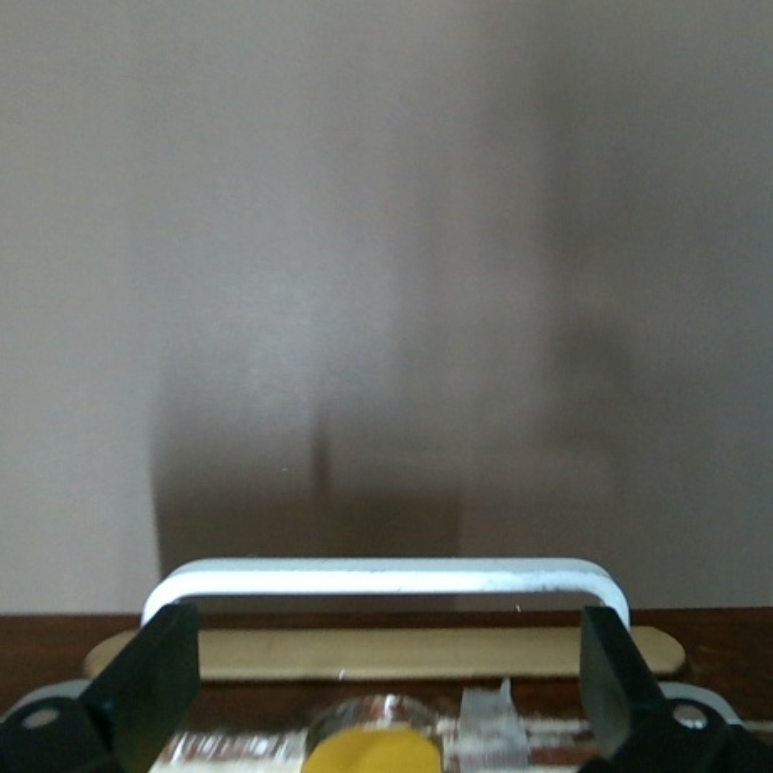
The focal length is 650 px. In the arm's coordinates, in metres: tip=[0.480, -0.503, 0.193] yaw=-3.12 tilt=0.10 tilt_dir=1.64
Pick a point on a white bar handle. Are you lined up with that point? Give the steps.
White bar handle: at (387, 578)
Where the gripper would land: (411, 422)
Gap right in the picture ≈ -0.005 m
Gap up in the picture ≈ -0.017 m
Picture right, in the arm's axes = (cos(yaw), sin(yaw)) = (cos(-3.12), sin(-3.12)) = (-1.000, -0.022)
Picture up, in the arm's axes = (-sin(yaw), cos(yaw)) = (0.022, -1.000)
Move = gap right · picture right + gap up · picture up = -0.005 · (-1.000, -0.022) + (-0.017) · (0.022, -1.000) = (0.005, 0.017) m
Target = tip + move = (0.480, -0.503) + (0.005, 0.017) = (0.485, -0.486) m
Length of the move = √(0.005² + 0.017²) = 0.018 m
Lined up (within 0.02 m)? 0.018 < 0.02, so yes
